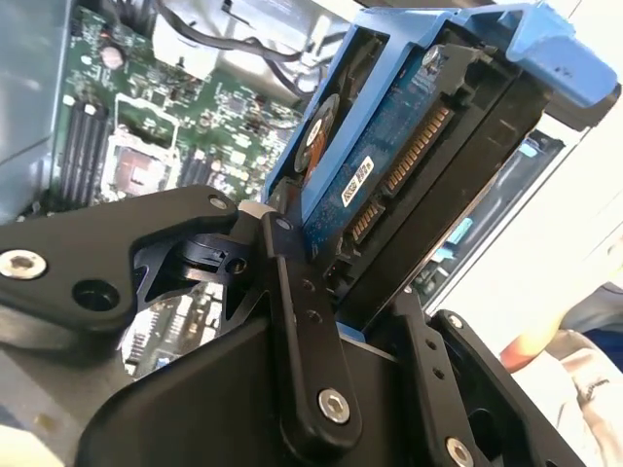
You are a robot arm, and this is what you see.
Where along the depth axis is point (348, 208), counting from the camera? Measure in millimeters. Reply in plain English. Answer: The estimated depth of point (348, 208) from the camera is 107 millimeters.
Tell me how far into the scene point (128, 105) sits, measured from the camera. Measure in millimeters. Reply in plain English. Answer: The z-distance from the camera to point (128, 105) is 402 millimeters.
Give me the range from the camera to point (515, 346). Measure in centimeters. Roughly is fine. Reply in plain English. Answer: Seen from the camera, point (515, 346) lies at a depth of 80 centimeters.
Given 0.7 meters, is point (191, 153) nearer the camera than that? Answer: yes
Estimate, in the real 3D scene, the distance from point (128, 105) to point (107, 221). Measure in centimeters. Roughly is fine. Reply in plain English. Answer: The straight-line distance between point (128, 105) and point (107, 221) is 38 centimeters.
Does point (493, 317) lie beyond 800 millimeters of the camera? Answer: no
